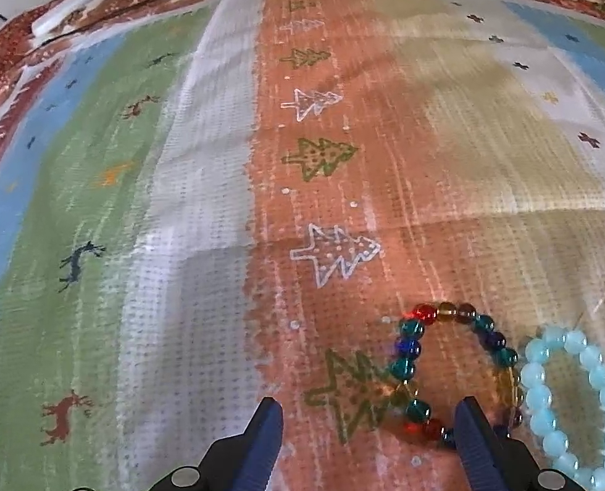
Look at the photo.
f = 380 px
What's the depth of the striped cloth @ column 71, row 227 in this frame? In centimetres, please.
The striped cloth @ column 71, row 227 sits about 21.1 cm away.

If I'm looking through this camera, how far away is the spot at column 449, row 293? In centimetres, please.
I'd estimate 16.1 cm.

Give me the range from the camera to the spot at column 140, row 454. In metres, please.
0.129 m or so.

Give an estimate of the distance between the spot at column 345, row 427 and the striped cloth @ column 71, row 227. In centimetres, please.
Roughly 20.1 cm.

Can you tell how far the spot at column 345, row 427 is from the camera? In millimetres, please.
The spot at column 345, row 427 sits about 132 mm away.

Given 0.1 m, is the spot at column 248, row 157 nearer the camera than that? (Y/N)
N.

